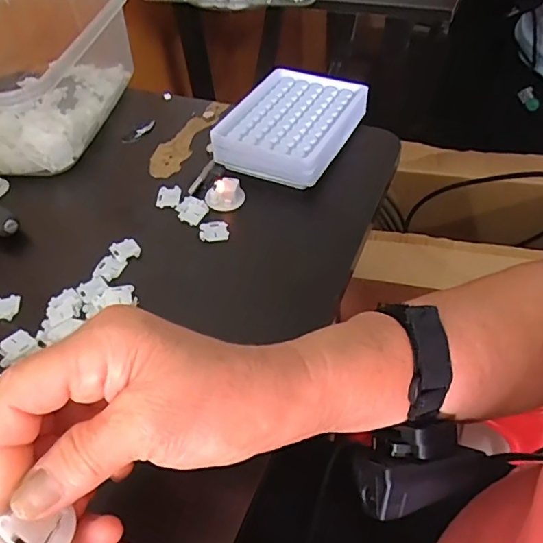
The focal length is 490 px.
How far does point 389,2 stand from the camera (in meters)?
0.66

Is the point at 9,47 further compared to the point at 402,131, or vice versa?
the point at 402,131

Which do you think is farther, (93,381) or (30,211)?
(30,211)

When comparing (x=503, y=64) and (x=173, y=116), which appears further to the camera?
(x=503, y=64)

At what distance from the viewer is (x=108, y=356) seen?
0.607 feet

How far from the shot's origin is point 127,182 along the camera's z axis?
0.45 meters

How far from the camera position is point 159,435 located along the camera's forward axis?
0.18 m

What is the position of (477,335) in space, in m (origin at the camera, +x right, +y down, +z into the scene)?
(0.115, 0.036, 0.274)

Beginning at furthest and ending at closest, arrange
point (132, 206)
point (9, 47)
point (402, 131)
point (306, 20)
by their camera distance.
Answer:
point (306, 20)
point (402, 131)
point (9, 47)
point (132, 206)

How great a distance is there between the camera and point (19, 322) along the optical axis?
348 mm

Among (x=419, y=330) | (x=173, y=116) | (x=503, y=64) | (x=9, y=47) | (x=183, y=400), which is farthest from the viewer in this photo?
(x=503, y=64)

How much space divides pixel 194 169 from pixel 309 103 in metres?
0.12

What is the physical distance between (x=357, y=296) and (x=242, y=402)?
0.41 metres

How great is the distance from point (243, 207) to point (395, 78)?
1.866 feet

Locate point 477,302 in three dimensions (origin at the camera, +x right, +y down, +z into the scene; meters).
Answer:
(0.123, 0.018, 0.294)

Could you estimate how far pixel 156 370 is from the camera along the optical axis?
18.4 centimetres

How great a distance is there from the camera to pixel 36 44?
0.59 m

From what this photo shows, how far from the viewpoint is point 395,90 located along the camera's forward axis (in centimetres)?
89.4

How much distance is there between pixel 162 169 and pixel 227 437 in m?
0.32

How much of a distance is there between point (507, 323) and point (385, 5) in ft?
1.77

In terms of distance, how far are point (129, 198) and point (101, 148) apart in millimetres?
97

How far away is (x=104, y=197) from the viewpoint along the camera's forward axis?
0.45 m

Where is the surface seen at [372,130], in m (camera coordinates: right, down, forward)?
(0.095, -0.132, 0.461)
